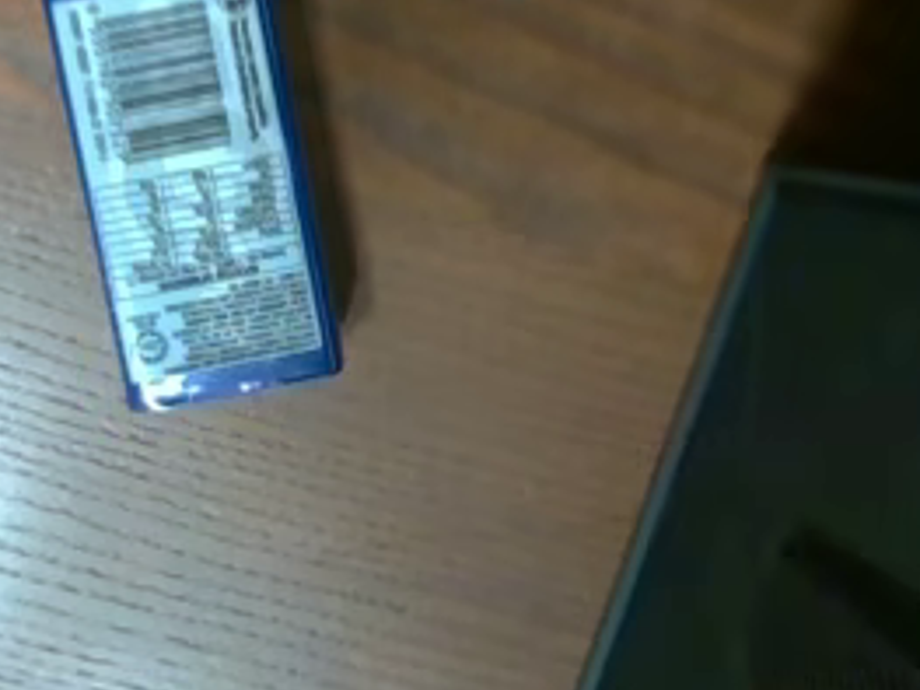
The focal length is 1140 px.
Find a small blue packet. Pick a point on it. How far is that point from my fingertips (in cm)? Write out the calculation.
Where the fingertips would meet: pixel (299, 583), depth: about 9.5 cm
Small blue packet: pixel (166, 26), depth: about 19.5 cm
Ahead = object depth - fingertip depth = 19.5 - 9.5 = 10.0 cm
Right of the fingertips: about -2.4 cm
Down from the fingertips: about -6.0 cm
Straight-line distance = sqrt(ahead^2 + right^2 + down^2) = sqrt(10.0^2 + (-2.4)^2 + (-6.0)^2) = 11.9 cm
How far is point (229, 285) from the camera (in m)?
0.199
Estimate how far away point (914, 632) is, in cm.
7.2
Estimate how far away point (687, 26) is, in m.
0.223
